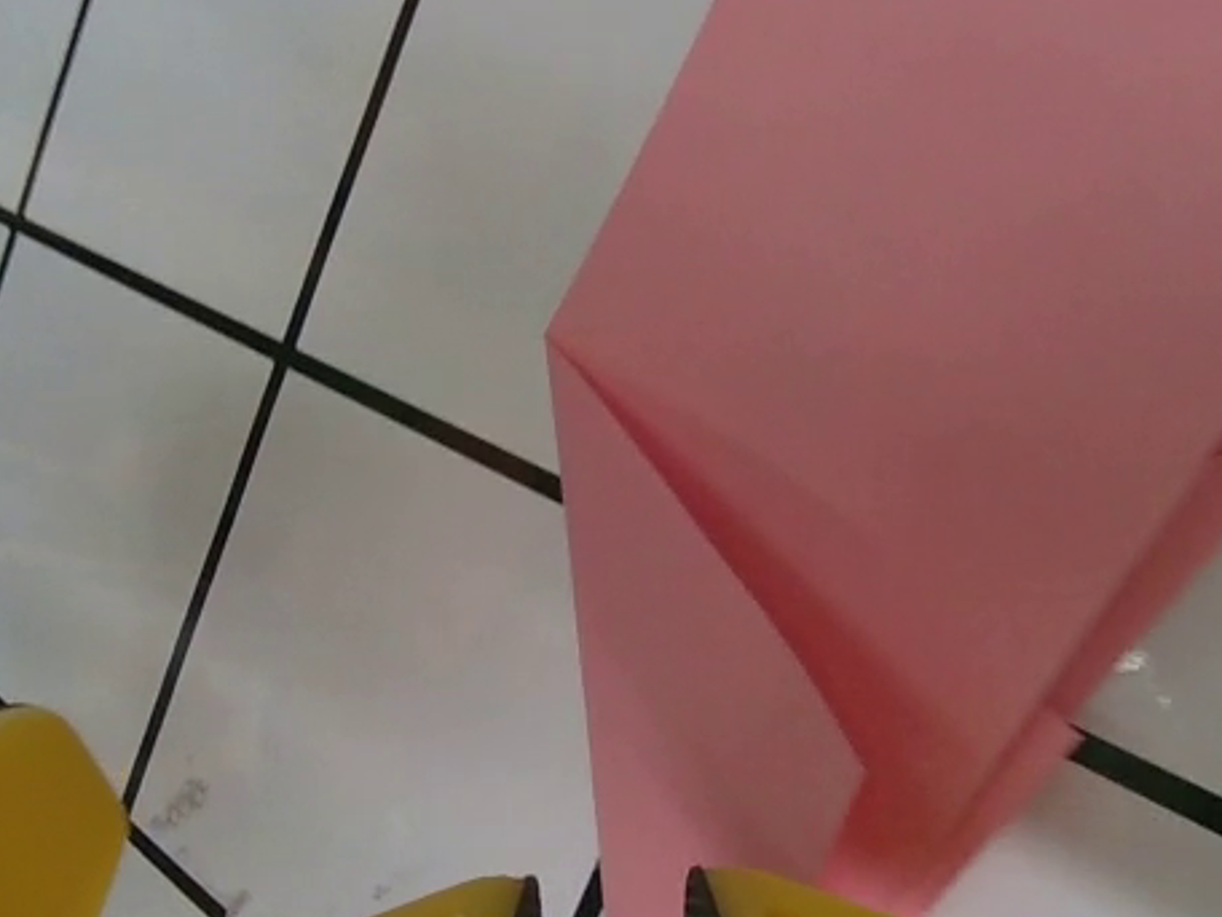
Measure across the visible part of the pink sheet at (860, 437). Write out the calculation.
Actual size ≈ 9.4 cm
Edges: (571, 295), (1172, 592)
Size in the image = sqrt((1172 - 571)^2 + (592 - 295)^2) = 670 px
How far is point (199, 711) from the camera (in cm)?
20.4
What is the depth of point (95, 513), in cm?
22.5
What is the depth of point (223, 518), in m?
0.204
